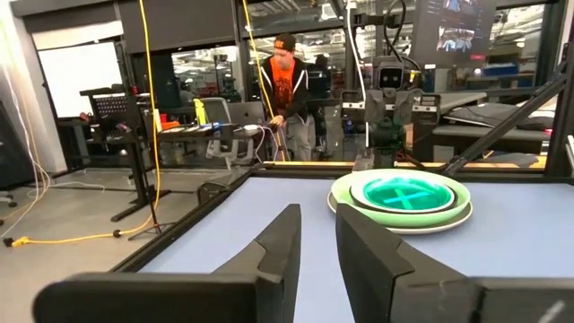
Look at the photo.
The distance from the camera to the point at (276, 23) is 368.2 centimetres.
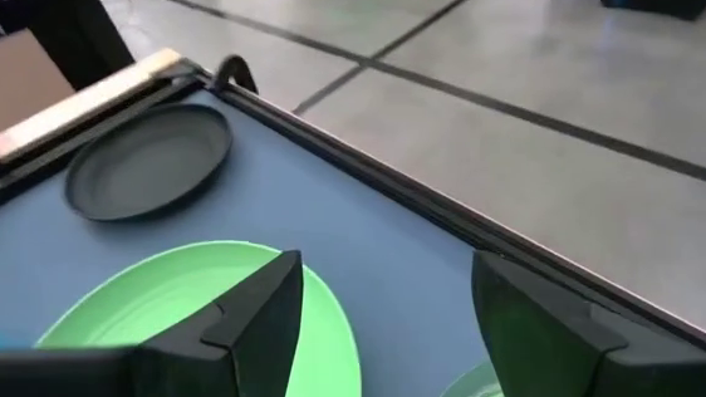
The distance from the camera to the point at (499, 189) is 151.4 centimetres.
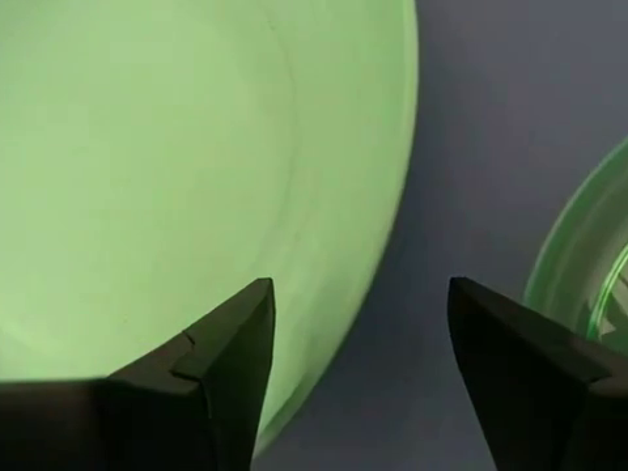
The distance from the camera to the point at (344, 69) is 13.6 centimetres.
